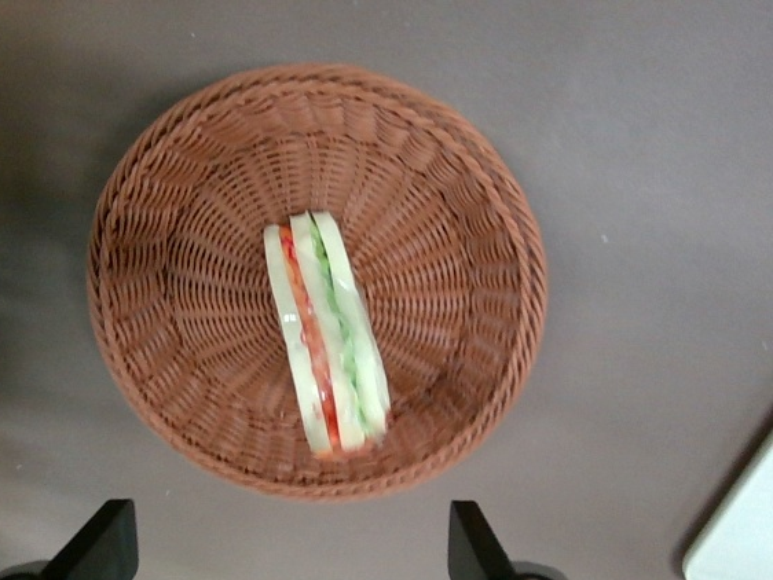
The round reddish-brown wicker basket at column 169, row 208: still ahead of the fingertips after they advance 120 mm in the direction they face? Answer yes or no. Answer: yes
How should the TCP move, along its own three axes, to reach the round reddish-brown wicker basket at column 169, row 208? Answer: left: 9.8 cm; up: 10.5 cm; forward: 21.2 cm
